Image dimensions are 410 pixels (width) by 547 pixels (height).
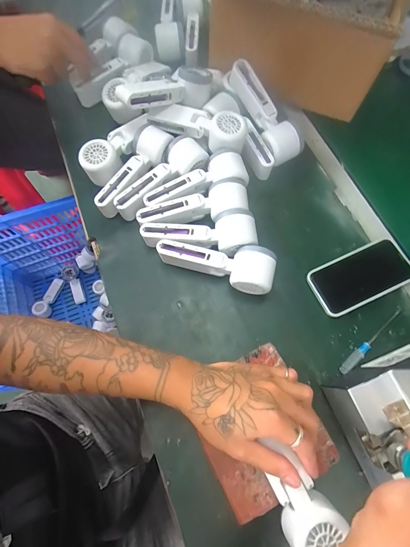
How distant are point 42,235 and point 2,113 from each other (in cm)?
39.3

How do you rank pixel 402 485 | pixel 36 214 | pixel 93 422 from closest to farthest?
1. pixel 402 485
2. pixel 93 422
3. pixel 36 214

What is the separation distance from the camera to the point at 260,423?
26.2cm

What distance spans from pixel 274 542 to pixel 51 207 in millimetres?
899

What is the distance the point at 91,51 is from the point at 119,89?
18.7 centimetres

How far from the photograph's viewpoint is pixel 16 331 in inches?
12.28

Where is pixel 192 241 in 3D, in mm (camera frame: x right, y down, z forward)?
(-18, -46, 404)

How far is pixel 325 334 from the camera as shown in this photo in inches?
15.60

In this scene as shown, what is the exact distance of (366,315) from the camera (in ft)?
1.325

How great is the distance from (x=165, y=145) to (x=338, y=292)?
1.122ft

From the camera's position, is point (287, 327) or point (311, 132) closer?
point (287, 327)

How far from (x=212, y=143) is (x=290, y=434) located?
403 millimetres

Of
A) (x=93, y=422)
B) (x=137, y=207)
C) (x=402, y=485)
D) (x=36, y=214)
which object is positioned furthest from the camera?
(x=36, y=214)

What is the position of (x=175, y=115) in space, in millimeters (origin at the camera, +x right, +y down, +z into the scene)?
(-49, -256, 459)

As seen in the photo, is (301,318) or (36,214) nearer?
(301,318)

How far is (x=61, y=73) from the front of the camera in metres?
0.513

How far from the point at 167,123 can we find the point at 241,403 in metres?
0.421

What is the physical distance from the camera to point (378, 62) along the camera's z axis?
414 mm

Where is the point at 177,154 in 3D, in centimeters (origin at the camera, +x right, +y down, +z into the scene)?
(-4.3, -18.4, 44.0)

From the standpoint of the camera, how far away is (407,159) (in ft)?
1.925

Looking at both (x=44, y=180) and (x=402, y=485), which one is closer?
(x=402, y=485)

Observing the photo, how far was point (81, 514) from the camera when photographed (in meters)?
0.382

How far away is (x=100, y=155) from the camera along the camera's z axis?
1.415 ft
